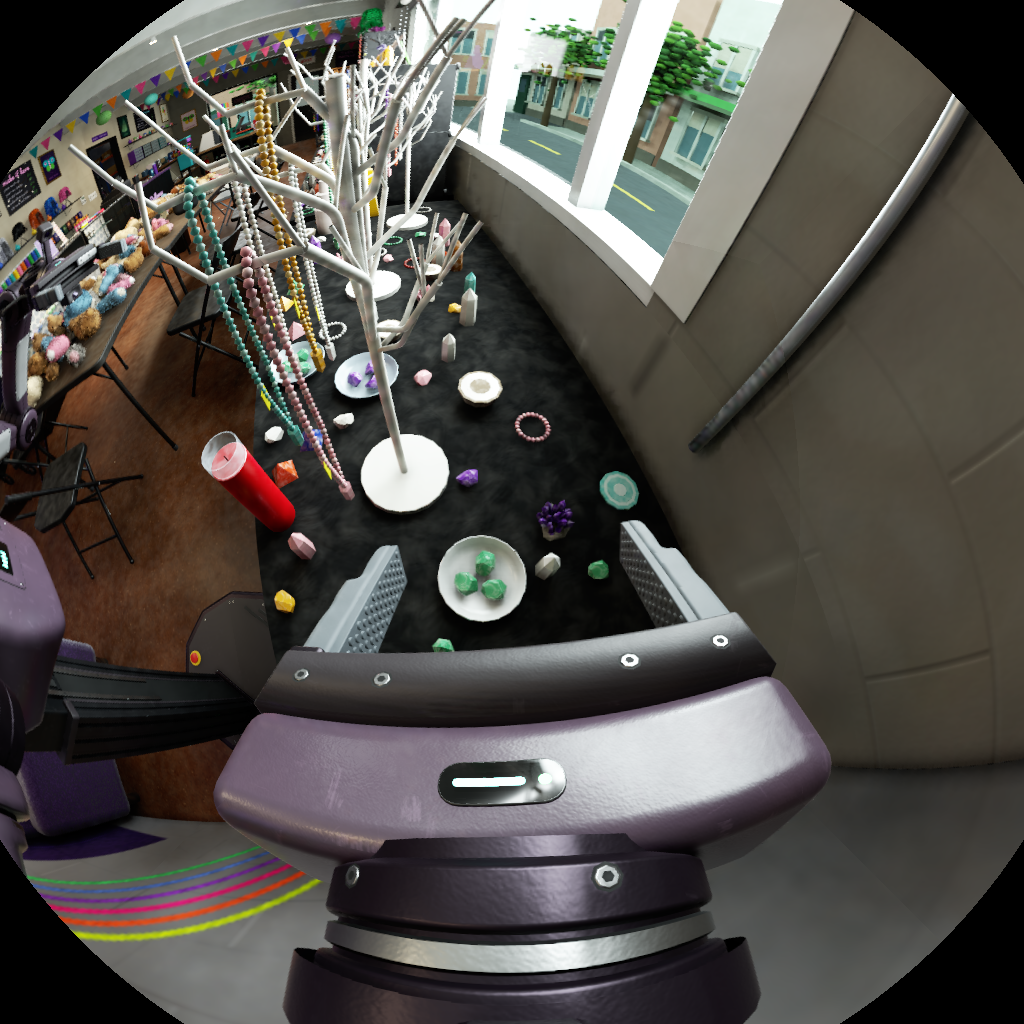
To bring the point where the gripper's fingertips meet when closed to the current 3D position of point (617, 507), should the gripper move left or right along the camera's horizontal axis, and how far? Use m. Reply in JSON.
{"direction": "right", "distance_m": 0.188}

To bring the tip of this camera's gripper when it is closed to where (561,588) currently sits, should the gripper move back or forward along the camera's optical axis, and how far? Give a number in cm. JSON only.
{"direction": "forward", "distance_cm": 40.3}

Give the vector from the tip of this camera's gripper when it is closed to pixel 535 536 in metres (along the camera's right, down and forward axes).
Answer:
(0.039, 0.021, 0.431)

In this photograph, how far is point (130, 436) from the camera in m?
1.249

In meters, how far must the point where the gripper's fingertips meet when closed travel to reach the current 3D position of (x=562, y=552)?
0.438

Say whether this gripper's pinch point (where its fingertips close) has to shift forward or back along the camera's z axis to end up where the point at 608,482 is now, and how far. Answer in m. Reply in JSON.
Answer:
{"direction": "forward", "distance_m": 0.488}

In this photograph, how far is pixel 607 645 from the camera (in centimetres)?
7.1

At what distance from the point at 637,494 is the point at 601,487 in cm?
7.3

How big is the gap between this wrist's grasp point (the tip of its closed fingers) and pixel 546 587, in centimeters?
41.6

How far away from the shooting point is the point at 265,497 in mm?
438

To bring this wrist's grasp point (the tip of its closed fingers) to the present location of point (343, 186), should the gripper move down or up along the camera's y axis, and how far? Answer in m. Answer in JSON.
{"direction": "up", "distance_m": 0.255}

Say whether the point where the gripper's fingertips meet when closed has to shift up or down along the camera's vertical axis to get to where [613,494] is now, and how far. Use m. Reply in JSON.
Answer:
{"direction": "up", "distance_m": 0.050}

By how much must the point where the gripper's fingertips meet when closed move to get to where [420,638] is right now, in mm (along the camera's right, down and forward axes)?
(-133, 166, 339)

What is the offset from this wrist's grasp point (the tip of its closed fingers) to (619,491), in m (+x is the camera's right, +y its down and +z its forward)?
(0.196, -0.056, 0.484)

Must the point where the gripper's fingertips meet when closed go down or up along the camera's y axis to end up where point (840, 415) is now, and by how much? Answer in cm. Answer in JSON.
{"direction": "up", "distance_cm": 13.1}

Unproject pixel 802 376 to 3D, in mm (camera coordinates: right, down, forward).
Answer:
(356, -166, 328)

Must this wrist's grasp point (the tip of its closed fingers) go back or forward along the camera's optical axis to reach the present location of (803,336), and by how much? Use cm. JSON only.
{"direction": "forward", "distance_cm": 12.6}

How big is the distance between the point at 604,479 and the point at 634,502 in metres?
0.070

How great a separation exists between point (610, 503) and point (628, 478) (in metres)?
0.071

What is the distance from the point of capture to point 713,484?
0.536 meters
